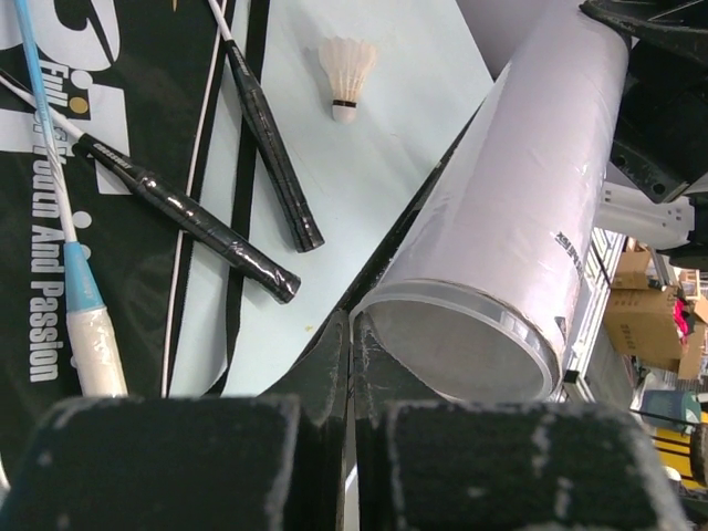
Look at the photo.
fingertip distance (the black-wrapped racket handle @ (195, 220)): 25 cm
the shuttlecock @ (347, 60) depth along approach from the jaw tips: 38 cm
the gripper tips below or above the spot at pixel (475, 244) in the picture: below
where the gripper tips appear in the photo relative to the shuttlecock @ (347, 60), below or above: below
